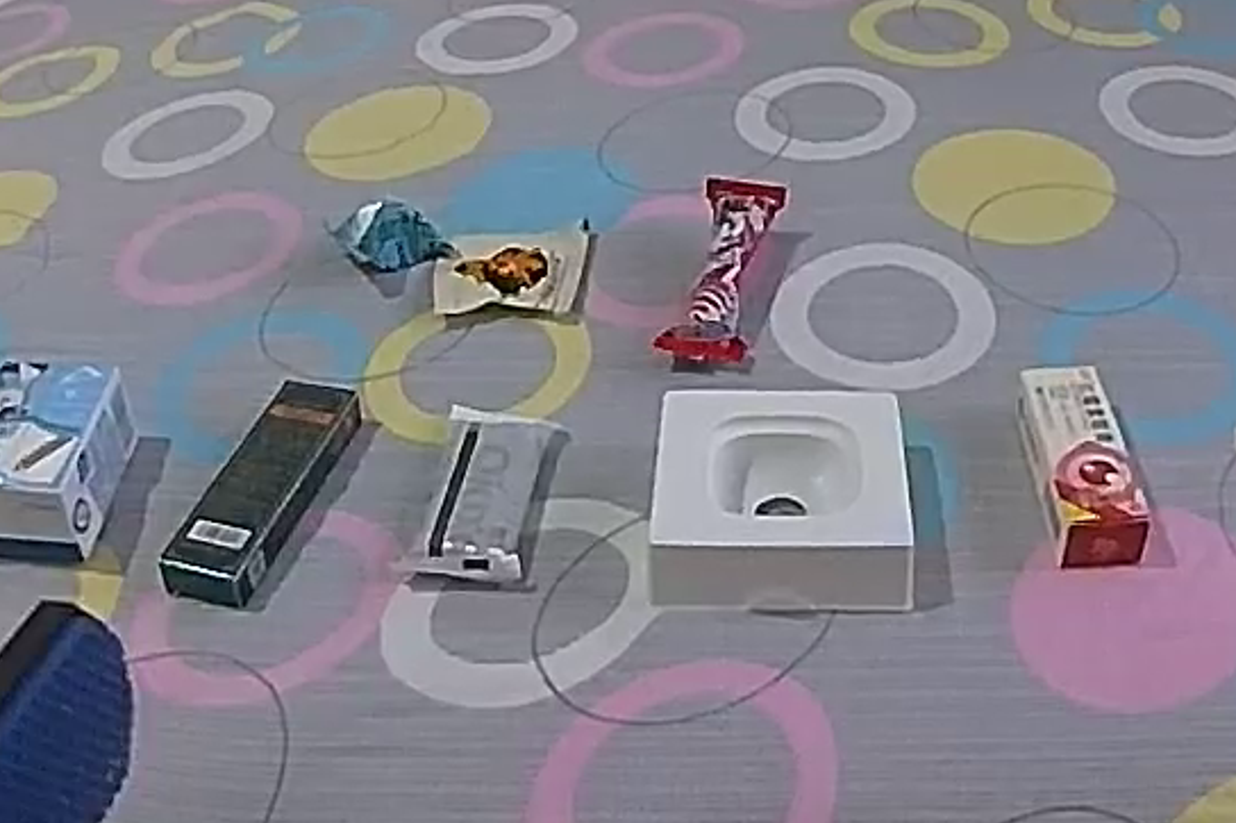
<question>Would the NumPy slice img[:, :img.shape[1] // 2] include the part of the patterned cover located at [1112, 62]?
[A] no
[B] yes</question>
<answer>A</answer>
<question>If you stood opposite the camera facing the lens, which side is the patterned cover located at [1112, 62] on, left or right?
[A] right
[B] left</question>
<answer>B</answer>
